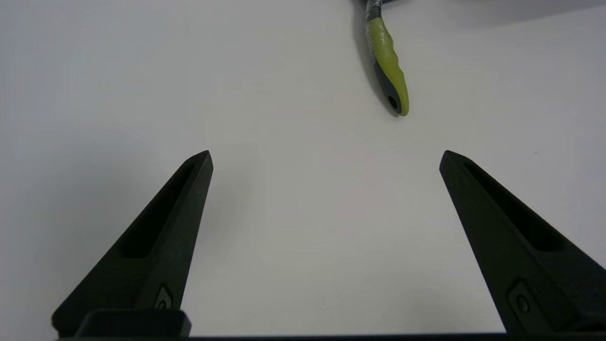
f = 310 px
depth margin the point at <271, 73> over the point at <327, 311> (centimetres) = 6.2
true distance the point at <43, 152> to the point at <327, 311> (centimetres) = 34.4
range to the point at <43, 152> (centimetres) = 32.5
range to the point at <457, 242> (centimetres) = 32.7
the point at <49, 267> depth estimate (centimetres) = 29.7
measured depth of the point at <547, 284> (centimetres) = 6.7
the point at <538, 185> distance from viewpoint (centimetres) = 34.9
